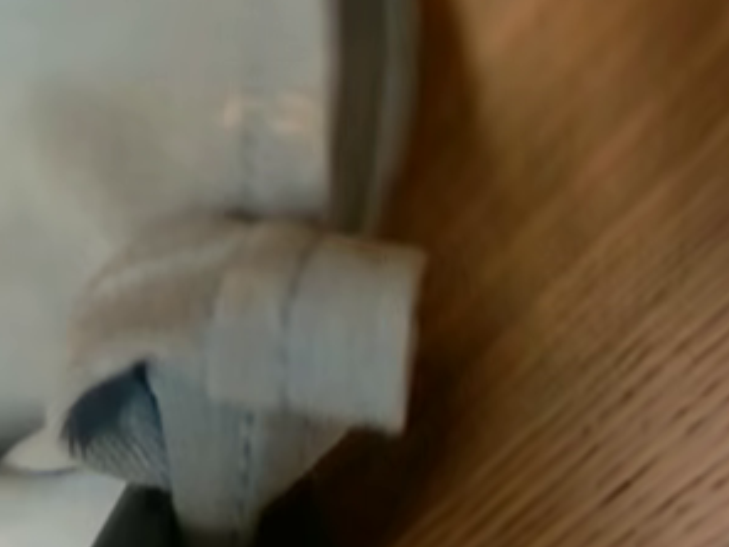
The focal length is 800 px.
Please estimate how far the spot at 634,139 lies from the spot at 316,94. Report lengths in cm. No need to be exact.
5 centimeters.
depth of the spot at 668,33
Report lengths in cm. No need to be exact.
13 centimeters.
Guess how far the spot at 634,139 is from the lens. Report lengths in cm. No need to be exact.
14 centimeters.
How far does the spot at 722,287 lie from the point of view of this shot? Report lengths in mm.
142 millimeters.
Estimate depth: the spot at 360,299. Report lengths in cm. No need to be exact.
9 centimeters.
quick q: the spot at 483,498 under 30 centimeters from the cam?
Yes.
